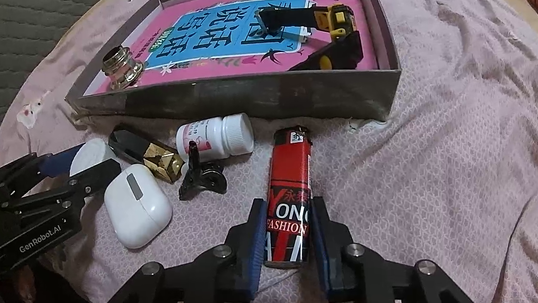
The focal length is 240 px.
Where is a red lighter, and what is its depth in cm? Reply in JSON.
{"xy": [289, 198], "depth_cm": 11.2}
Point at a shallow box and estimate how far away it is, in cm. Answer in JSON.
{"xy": [237, 99], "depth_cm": 14.0}
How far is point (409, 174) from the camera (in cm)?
11.6
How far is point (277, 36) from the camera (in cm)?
19.2
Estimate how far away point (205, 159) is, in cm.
14.1
